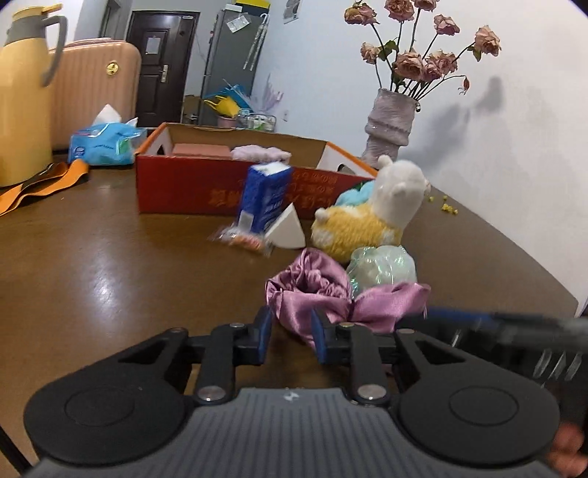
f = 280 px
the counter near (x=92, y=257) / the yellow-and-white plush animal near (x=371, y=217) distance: 28 cm
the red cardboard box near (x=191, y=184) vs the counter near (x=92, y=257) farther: the red cardboard box
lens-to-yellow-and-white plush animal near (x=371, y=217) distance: 27 cm
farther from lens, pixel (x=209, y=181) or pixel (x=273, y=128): pixel (x=273, y=128)
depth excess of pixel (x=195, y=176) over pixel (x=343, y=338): 18 cm
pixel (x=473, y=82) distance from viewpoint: 60 cm
